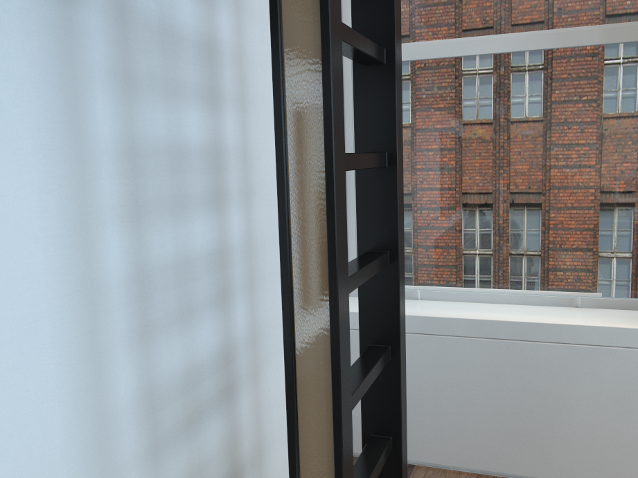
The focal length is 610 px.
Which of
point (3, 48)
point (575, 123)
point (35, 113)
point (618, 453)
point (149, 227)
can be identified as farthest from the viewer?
point (575, 123)

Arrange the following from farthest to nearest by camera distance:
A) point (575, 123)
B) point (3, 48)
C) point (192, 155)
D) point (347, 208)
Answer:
1. point (347, 208)
2. point (575, 123)
3. point (192, 155)
4. point (3, 48)

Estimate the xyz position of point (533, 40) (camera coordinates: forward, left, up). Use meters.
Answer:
(2.60, -0.91, 0.84)

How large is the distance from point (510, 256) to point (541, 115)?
0.63 metres

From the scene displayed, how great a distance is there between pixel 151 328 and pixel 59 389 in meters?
0.31

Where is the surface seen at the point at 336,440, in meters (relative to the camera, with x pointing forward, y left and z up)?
(1.22, -0.03, -0.40)

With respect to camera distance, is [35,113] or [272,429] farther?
[272,429]

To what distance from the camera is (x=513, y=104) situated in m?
2.67

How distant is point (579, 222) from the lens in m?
2.64

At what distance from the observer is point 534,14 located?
2629 millimetres

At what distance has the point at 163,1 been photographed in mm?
1540

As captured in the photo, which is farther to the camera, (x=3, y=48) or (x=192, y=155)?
(x=192, y=155)

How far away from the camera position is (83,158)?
1.28 m

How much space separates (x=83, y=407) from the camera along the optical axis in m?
1.29

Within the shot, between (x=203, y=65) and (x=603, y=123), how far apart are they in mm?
1728

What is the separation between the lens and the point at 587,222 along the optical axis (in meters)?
2.63

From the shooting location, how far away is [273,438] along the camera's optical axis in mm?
2210

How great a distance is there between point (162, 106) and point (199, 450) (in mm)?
950

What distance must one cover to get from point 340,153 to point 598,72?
184 centimetres

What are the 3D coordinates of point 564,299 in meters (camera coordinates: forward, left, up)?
(2.70, -1.08, -0.27)

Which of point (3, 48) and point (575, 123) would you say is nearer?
point (3, 48)

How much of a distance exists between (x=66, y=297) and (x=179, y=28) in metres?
0.78

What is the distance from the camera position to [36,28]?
1.16m
